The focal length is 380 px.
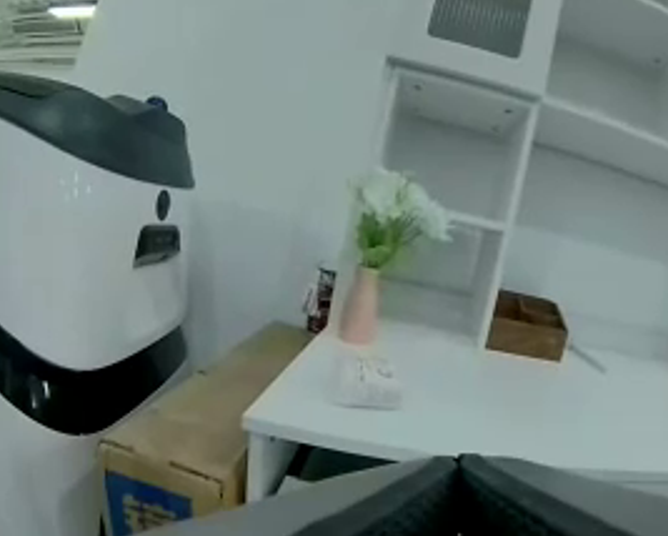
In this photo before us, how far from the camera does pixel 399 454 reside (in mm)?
331

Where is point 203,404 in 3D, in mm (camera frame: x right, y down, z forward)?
(-177, 175, 497)

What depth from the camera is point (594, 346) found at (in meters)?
0.808

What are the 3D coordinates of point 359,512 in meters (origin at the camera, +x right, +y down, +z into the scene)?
(0.003, 0.053, 0.075)

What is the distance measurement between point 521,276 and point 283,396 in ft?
2.240

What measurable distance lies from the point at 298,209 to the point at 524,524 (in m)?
0.922

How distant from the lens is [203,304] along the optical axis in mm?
1023

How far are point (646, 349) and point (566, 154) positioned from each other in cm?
59.1

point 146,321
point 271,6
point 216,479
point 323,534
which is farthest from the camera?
point 271,6

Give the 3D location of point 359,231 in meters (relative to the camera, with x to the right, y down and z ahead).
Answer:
(0.038, -0.058, 0.604)

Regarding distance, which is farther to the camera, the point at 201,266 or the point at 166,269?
the point at 201,266

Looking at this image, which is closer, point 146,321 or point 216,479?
point 216,479

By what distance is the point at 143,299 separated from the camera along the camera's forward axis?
66.5 centimetres

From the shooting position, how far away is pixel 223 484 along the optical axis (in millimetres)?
362

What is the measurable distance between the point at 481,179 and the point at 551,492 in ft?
2.846

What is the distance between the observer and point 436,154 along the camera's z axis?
33.71 inches

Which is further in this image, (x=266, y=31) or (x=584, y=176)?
(x=266, y=31)

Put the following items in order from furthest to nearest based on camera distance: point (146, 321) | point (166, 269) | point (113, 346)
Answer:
1. point (166, 269)
2. point (146, 321)
3. point (113, 346)

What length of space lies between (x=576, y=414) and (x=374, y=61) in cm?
89.8

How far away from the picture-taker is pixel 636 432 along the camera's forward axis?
1.205 ft

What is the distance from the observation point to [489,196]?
0.838 m

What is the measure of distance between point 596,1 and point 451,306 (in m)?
0.792

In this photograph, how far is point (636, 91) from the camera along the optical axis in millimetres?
731
